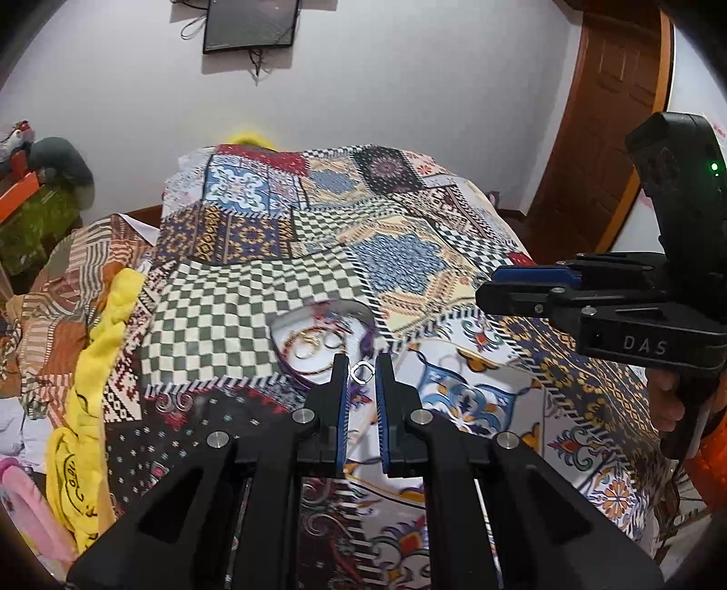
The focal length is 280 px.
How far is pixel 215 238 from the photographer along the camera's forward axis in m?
0.366

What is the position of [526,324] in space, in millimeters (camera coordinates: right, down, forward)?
(195, 38, 293)

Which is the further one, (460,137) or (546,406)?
(460,137)

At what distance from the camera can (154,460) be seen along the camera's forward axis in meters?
0.154

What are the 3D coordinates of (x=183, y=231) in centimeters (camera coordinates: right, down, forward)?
(-30.0, -10.2, 38.5)

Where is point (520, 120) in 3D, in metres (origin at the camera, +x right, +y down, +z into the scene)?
(1.055, -1.165, 1.404)

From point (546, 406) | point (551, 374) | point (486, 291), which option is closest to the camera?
point (486, 291)

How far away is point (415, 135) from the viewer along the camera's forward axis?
1.347 meters

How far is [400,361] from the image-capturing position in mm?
249

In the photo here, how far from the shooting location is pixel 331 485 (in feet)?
0.536

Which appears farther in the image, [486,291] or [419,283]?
[419,283]

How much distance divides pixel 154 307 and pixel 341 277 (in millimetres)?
235

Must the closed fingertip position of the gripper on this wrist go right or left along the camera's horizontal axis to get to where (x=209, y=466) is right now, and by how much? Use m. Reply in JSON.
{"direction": "left", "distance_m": 0.039}

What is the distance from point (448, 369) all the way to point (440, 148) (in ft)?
5.142

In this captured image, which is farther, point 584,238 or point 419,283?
point 584,238

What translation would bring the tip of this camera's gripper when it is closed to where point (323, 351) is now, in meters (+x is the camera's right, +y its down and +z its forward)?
(-0.036, 0.017, 0.108)

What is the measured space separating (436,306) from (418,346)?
58 mm

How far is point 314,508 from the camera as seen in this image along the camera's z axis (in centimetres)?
14.7

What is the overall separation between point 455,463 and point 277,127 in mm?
1397

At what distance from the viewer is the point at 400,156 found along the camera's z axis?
73.1cm

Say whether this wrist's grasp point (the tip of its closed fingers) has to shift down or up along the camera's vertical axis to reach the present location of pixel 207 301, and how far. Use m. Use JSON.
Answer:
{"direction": "up", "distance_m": 0.025}

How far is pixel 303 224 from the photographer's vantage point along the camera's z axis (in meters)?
0.481

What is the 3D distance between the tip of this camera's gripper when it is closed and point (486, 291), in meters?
0.076

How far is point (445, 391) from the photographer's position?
20.6 centimetres

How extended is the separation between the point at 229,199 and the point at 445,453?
1.636 ft

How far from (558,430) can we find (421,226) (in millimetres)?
372

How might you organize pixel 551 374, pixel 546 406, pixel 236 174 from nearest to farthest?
pixel 546 406, pixel 551 374, pixel 236 174
